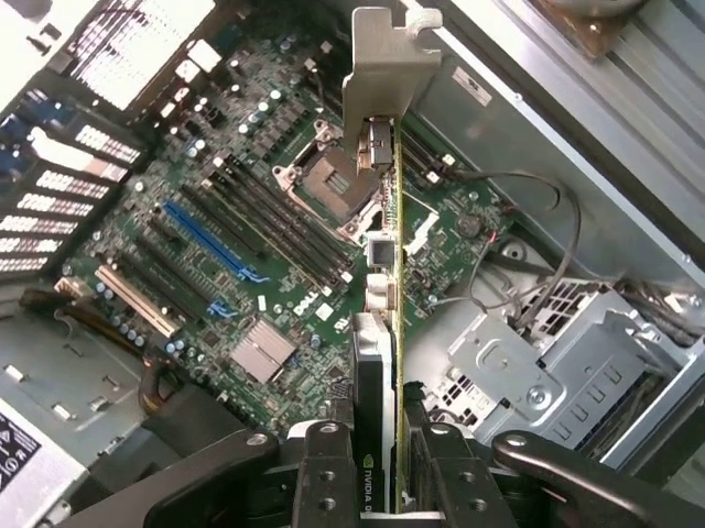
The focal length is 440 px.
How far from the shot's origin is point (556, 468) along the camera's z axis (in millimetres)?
90

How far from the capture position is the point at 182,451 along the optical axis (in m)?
0.282

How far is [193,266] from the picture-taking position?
388 millimetres

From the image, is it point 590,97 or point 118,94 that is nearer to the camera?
point 118,94

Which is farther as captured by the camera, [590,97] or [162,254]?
[590,97]

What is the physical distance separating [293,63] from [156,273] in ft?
0.733

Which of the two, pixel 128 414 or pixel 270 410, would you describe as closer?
pixel 128 414

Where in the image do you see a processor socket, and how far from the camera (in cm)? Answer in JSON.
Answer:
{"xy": [324, 182], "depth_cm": 38.5}

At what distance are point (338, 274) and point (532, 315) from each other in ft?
0.533

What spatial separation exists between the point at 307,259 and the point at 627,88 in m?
0.352

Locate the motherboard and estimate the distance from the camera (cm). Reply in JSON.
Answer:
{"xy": [252, 265], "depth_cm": 38.7}

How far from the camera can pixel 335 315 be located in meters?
0.393

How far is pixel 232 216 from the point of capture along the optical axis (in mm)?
386

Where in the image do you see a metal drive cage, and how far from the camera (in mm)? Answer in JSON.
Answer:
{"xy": [552, 373], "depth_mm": 322}

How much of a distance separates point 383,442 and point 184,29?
0.345 meters

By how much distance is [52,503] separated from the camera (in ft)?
0.812

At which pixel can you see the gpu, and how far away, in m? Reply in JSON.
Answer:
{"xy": [382, 253], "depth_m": 0.148}

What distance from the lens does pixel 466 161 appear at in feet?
1.263

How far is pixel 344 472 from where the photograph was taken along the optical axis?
85 mm

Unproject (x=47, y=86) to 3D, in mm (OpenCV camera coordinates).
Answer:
(-183, -111, 258)

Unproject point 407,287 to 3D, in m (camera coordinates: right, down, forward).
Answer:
(0.050, 0.016, 0.391)
